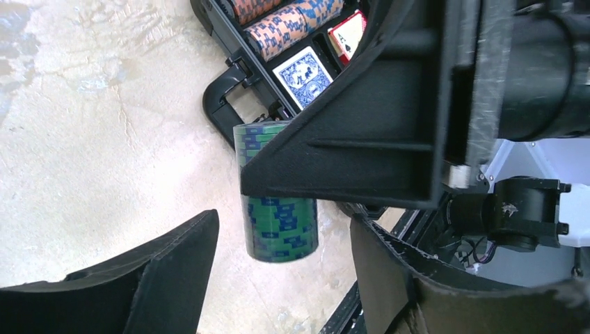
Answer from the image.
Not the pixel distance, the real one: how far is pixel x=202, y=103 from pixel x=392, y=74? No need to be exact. 24 cm
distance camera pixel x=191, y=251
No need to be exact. 11 cm
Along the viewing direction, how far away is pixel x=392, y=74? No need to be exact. 12 cm
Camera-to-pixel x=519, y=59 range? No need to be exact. 12 cm
